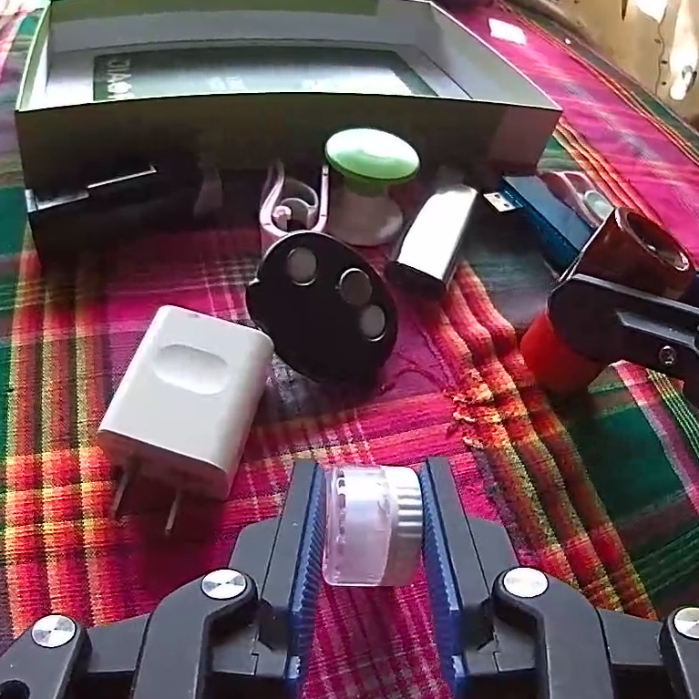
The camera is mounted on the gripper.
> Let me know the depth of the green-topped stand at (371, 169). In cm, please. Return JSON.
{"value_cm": 18.4}
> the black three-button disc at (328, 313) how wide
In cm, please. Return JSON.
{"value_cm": 4.5}
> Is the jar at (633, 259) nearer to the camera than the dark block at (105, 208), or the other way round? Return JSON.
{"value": "jar"}
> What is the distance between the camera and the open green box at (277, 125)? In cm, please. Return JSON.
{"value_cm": 20.1}
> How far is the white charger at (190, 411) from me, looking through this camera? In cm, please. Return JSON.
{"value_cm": 12.2}
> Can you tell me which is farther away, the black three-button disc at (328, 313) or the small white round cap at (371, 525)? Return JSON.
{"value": "black three-button disc"}
